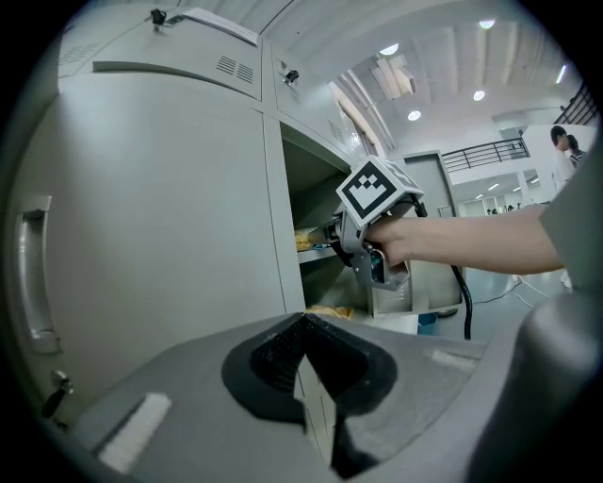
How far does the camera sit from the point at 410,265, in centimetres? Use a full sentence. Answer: The distance from the camera to the point at 410,265 is 30.2 centimetres.
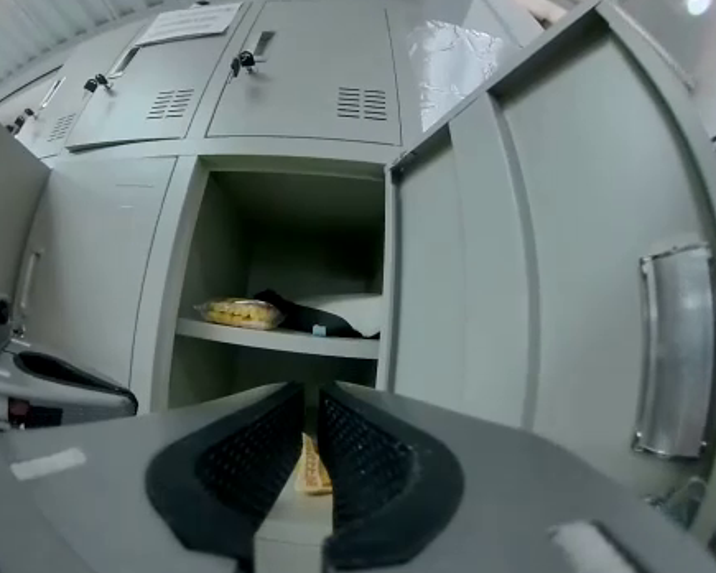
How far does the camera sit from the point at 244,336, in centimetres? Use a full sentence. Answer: The distance from the camera to the point at 244,336 is 27.9 centimetres.
